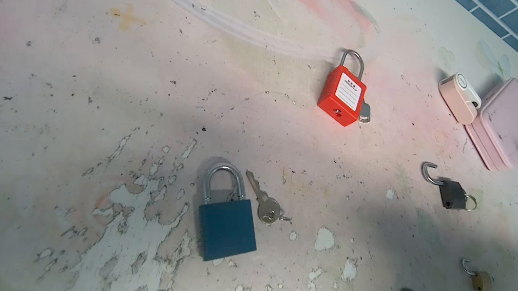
Looking at this photo, is the small open brass padlock located at (478,278) or the loose key farther from where the picture was taken?
Answer: the small open brass padlock
will need to grip the shut blue padlock located at (226,227), how wide is it
Answer: around 0.038 meters
Let me know the depth of the shut blue padlock located at (226,227).
Answer: around 0.194 meters
